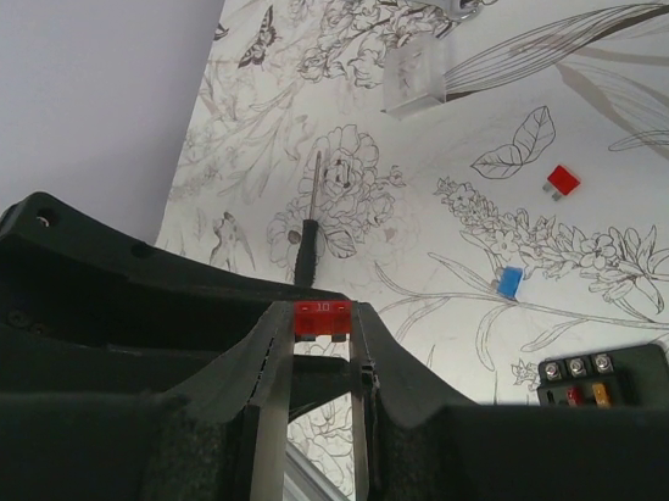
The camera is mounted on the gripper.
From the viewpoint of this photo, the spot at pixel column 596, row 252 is 301 millimetres away.
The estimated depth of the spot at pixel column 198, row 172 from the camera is 690 millimetres.
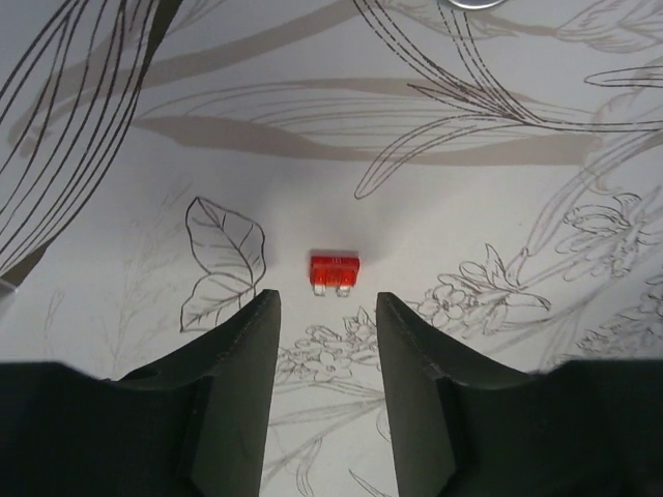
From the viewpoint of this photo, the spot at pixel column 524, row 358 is 198 millimetres away.
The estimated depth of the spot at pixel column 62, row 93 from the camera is 121 millimetres.
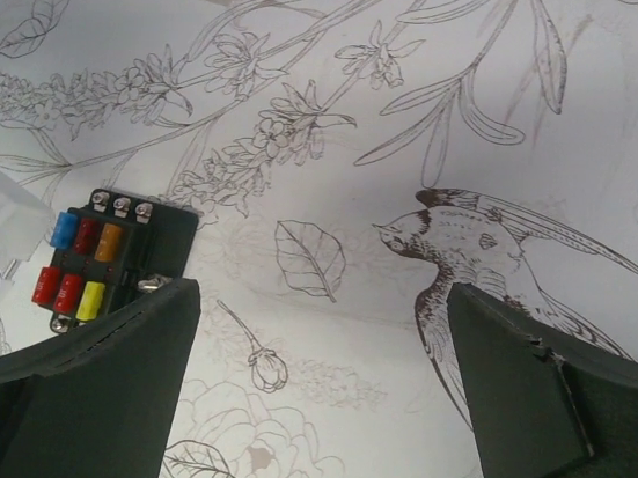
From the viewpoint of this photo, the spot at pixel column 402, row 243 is 220 millimetres away.
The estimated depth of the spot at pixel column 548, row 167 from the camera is 207 millimetres.
